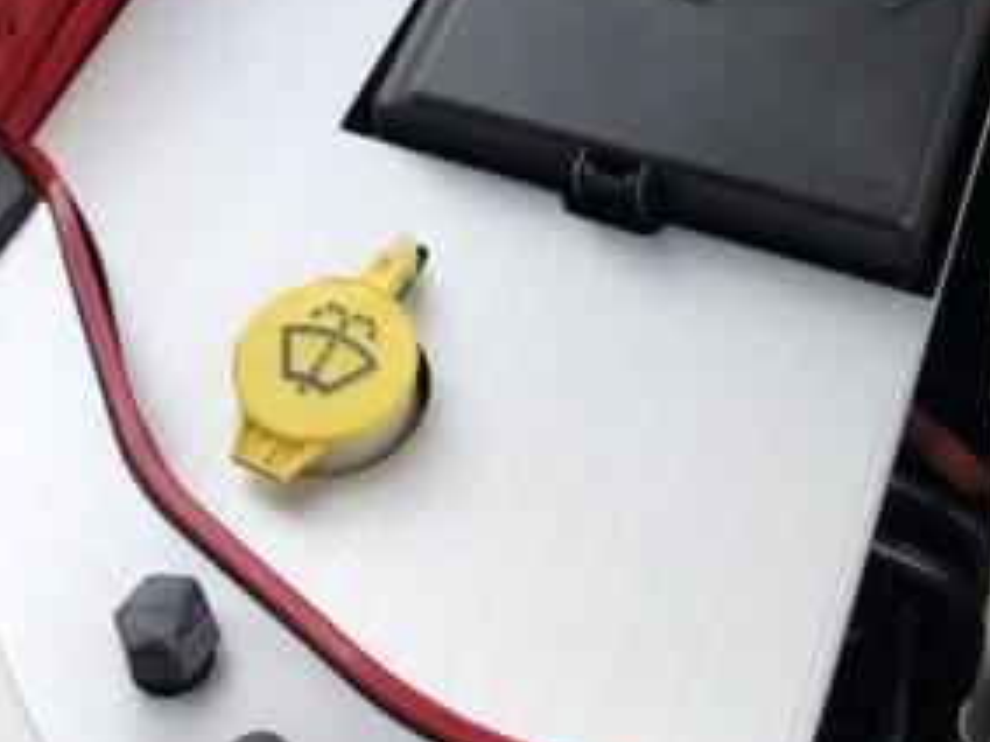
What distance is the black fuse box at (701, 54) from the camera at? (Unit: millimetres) 1073 mm
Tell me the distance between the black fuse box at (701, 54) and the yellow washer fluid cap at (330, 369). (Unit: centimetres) 18.5 cm
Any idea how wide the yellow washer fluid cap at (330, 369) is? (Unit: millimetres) 63 mm
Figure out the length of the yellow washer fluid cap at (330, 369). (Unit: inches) 3.6 in
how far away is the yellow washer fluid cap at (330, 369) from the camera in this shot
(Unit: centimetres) 98.8 cm
